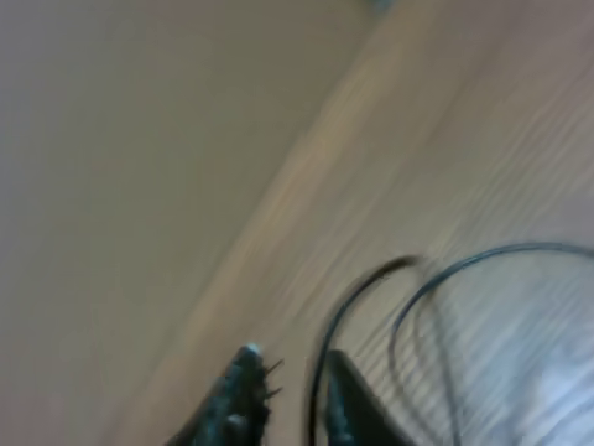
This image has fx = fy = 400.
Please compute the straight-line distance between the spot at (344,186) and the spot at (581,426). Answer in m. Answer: The distance is about 0.29 meters.
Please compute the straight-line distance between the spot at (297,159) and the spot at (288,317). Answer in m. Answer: The distance is about 0.20 meters.
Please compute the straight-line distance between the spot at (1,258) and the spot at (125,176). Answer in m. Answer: The distance is about 0.15 meters.
